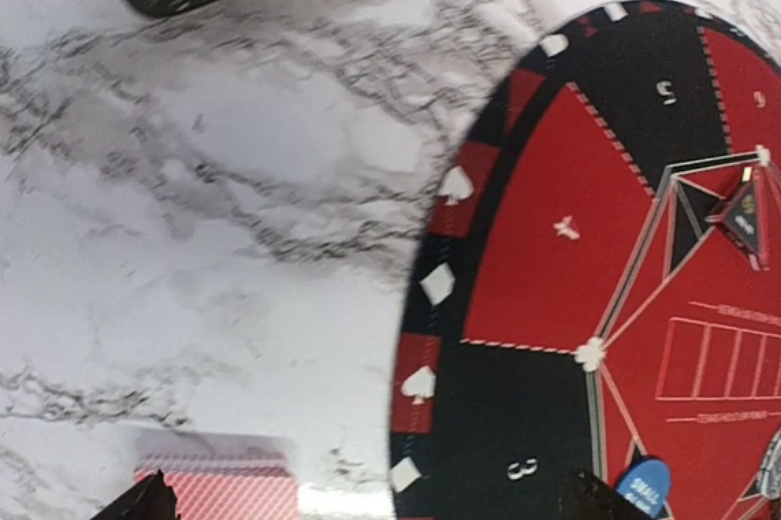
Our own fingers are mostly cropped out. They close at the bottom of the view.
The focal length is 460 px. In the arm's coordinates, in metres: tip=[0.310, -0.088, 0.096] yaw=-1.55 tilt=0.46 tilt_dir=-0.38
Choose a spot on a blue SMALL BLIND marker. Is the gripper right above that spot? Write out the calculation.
Blue SMALL BLIND marker: at (644, 485)
Spot straight below the gripper: (325, 394)
Gap right in the image ≈ 0.175 m
Gap up in the image ≈ -0.076 m
Image right, in the arm's axes = (cos(yaw), sin(yaw)) = (cos(-1.55), sin(-1.55)) = (0.021, -1.000)
Image up, in the arm's axes = (-sin(yaw), cos(yaw)) = (1.000, 0.021)
Move = gap right * image right + gap up * image up = 0.175 * (0.021, -1.000) + (-0.076) * (1.000, 0.021) = (-0.072, -0.177) m
Goal = tip + move = (0.310, -0.088) + (-0.072, -0.177) = (0.238, -0.265) m
Length of the move = sqrt((-0.072)^2 + (-0.177)^2) = 0.191 m
Lined up (within 0.02 m)? 0.191 >= 0.02, so no
